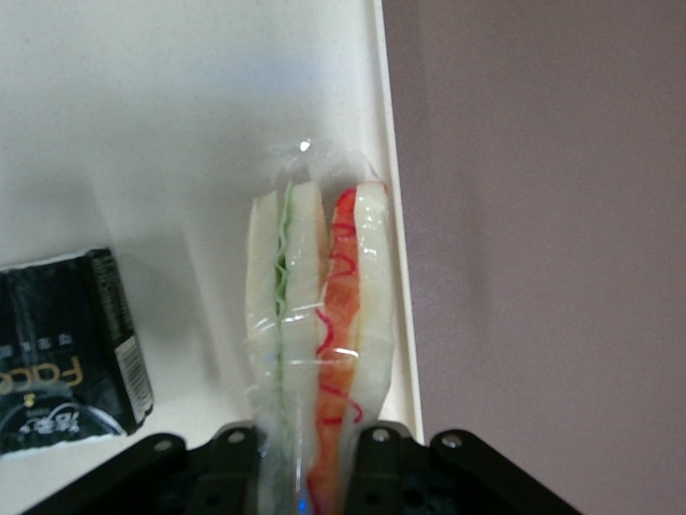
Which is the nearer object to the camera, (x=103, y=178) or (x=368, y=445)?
(x=368, y=445)

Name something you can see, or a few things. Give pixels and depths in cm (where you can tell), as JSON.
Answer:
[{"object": "small black packet", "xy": [64, 365], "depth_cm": 15.2}, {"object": "tray", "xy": [161, 128], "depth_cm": 17.1}, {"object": "clear-wrapped sandwich", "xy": [316, 312]}]

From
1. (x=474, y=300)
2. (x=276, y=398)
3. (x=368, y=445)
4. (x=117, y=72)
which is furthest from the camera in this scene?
(x=474, y=300)

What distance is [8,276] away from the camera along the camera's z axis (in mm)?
149

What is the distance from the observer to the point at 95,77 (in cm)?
16.6

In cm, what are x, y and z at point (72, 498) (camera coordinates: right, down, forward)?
(-5.8, 5.0, 8.6)

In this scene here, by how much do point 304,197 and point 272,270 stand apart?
0.03 m

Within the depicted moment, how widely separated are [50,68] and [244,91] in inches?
3.01

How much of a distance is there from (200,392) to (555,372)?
6.79 inches

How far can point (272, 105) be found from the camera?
174 mm

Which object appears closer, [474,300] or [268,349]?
[268,349]

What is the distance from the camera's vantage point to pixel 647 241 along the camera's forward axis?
0.20 metres

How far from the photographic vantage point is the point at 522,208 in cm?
19.2

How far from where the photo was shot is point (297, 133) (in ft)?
0.58

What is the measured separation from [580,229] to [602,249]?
16mm

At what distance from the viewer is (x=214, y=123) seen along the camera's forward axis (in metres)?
0.17

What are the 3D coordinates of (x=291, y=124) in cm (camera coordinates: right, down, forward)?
(-2.4, -5.7, 17.6)

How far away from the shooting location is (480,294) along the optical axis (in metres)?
0.20
